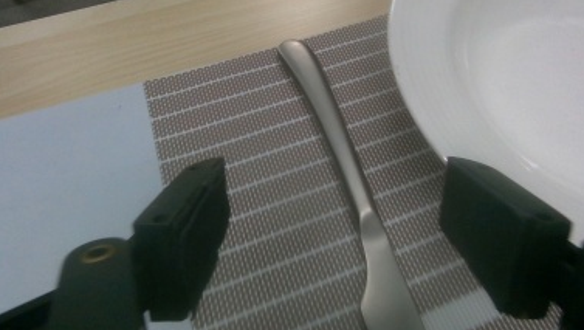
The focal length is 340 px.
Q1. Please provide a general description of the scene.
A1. A slender utensil resembling a table knife lies on a striped woven mat, with part of a white dish to its right. A plain pale sheet lies to the left, and a light brown surface is visible along the top. Two dark gripper fingers extend into view from the lower left and lower right.

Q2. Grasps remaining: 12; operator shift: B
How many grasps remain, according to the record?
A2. According to the record, 12 grasps remain.

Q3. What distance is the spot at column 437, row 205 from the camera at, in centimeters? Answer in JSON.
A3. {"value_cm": 14.7}

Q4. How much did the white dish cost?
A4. Cannot be determined from the photo.

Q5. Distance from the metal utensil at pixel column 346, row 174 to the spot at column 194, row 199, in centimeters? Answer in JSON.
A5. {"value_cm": 8.8}

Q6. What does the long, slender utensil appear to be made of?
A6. Metal

